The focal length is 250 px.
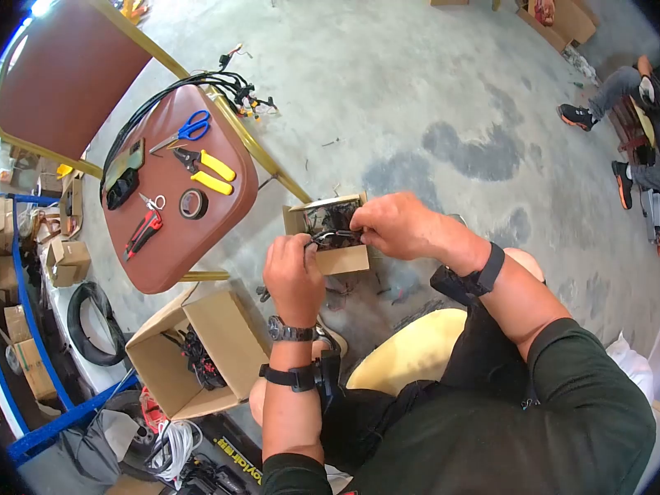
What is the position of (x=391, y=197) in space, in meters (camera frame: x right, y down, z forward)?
(0.079, -0.064, 0.314)

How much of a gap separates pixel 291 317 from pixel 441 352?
0.357 m

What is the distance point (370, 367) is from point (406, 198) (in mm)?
404

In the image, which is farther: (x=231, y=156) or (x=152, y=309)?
(x=152, y=309)

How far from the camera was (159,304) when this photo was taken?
939 mm

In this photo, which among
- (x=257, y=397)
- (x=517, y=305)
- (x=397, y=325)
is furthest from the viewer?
(x=397, y=325)

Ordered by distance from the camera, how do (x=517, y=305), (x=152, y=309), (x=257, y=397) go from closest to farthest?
(x=517, y=305) < (x=257, y=397) < (x=152, y=309)

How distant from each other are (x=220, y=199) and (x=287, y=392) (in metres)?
0.319

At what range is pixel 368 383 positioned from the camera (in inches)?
20.45

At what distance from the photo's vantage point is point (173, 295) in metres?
0.916

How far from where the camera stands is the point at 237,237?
0.856 meters

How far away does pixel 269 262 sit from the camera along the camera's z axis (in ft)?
1.109

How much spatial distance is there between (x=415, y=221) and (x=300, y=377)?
25.4 centimetres

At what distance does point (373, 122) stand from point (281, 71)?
0.440 metres

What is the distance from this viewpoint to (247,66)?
2.723 ft

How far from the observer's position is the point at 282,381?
12.27 inches

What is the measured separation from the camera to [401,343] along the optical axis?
52.4 centimetres

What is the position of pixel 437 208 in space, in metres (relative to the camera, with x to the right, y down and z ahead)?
(0.355, -0.130, 0.777)

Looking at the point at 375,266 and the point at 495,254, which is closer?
the point at 495,254

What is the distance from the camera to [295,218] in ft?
2.441

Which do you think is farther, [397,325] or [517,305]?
[397,325]

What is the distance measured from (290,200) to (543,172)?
98.6 cm

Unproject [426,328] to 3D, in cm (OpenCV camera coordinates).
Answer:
(21.7, 18.0, 51.8)
